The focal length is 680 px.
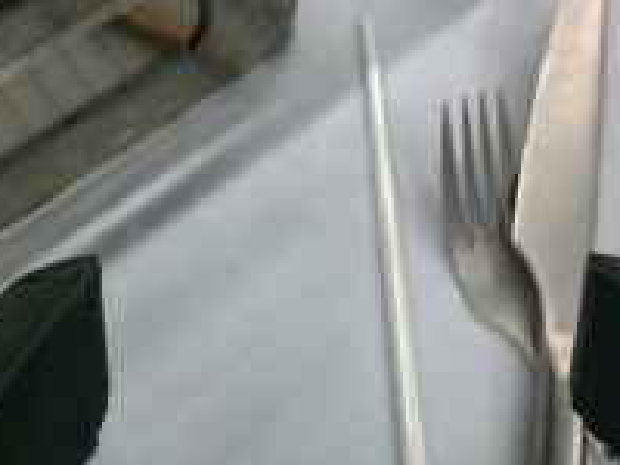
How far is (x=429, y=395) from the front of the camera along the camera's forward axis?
0.573ft

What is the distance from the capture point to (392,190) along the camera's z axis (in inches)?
7.45

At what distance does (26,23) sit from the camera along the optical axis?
0.115m

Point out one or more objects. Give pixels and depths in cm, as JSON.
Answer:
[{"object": "steel fork", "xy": [482, 227], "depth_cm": 18.2}, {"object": "white chopstick", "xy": [398, 342], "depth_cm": 17.7}, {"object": "steel knife", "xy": [565, 168], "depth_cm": 17.9}]

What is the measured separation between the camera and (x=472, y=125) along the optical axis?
0.196m

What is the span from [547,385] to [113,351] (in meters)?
0.110

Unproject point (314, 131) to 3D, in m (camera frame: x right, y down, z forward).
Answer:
(0.001, -0.028, 0.193)

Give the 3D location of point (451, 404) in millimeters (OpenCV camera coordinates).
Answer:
(36, 45, 174)

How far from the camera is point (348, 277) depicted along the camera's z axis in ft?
0.596

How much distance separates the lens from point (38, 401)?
2.93 inches

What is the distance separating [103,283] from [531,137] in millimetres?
120

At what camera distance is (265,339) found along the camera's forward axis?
0.175 metres

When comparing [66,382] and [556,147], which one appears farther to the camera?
[556,147]

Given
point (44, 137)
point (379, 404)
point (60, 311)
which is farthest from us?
point (379, 404)

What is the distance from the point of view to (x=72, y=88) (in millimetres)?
186

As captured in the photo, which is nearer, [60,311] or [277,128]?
[60,311]

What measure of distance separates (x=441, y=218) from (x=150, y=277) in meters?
0.081
